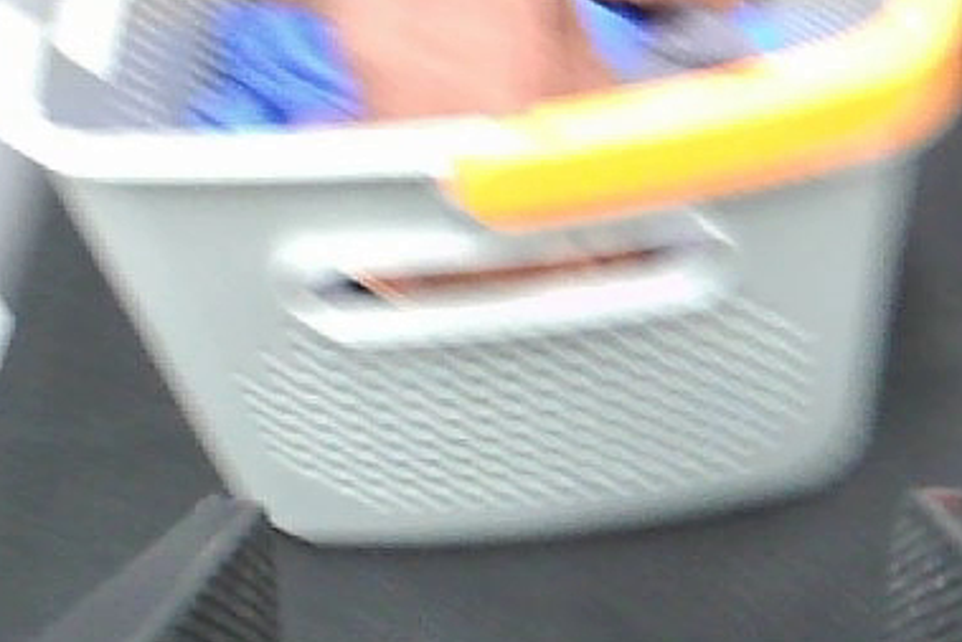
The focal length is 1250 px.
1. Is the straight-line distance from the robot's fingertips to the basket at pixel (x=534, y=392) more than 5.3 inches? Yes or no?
Yes
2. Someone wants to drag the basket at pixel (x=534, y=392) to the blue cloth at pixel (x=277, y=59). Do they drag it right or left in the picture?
Left
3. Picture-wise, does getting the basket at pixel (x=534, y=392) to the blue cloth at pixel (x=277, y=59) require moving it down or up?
Up
